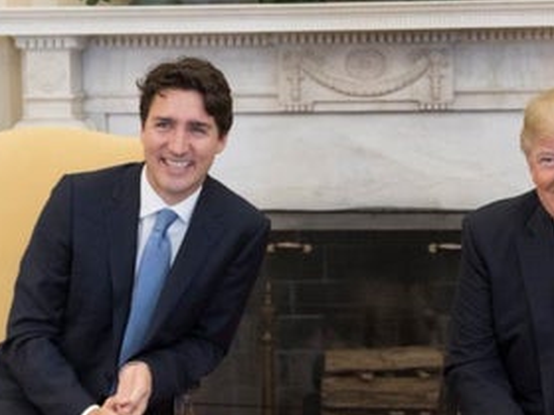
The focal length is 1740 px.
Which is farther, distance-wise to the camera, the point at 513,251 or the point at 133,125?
the point at 133,125

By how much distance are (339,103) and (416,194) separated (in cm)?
39

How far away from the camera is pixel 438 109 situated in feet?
18.3

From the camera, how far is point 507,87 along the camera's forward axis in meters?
5.53

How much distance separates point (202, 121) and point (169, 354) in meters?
0.49

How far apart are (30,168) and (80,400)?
2.32 ft

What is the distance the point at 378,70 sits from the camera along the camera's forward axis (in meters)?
5.56

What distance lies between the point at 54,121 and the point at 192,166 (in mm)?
2008

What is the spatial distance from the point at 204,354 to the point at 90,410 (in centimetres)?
30

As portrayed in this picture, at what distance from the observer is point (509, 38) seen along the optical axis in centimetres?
548

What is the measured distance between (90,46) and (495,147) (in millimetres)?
1348

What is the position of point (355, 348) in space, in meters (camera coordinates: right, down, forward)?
(0.25, 0.45, 5.47)

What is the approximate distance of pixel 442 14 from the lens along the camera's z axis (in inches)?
210

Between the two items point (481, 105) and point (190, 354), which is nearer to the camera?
point (190, 354)

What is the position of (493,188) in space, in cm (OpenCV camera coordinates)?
(70, -6, 559)

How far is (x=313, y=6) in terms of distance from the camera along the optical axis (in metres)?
5.38

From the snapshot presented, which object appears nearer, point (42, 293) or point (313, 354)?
point (42, 293)

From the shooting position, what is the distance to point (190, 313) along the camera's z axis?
3.70m

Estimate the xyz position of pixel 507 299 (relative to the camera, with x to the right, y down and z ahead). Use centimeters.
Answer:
(46, 18, 344)

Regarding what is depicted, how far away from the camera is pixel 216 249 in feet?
12.1

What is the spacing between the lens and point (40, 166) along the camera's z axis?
4.03m
